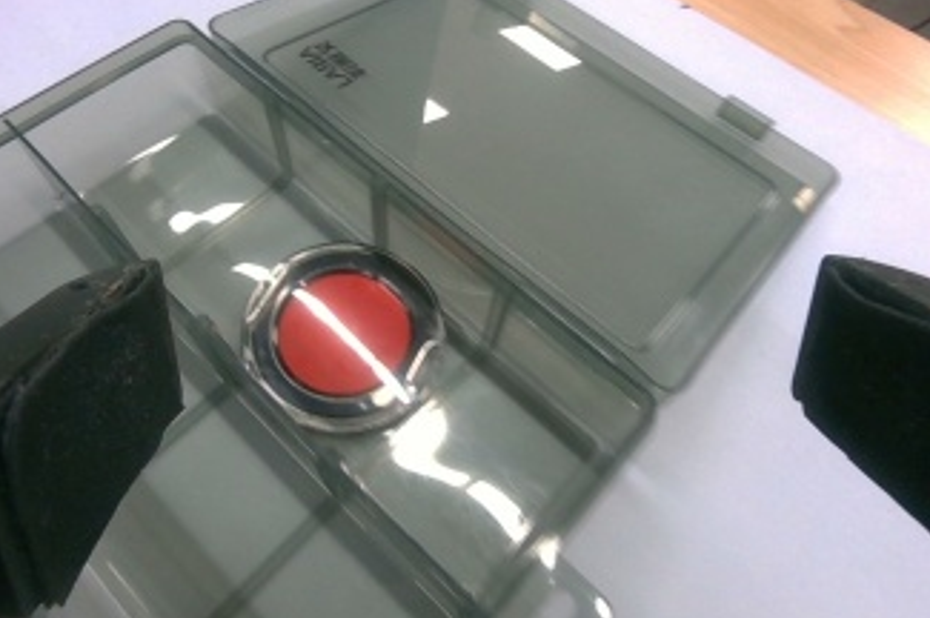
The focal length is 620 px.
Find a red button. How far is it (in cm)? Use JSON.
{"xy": [344, 319], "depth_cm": 19.4}
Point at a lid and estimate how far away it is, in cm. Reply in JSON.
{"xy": [630, 190], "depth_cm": 23.3}
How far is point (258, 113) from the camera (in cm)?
24.4
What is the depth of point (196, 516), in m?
0.171
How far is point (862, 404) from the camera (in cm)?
7.6
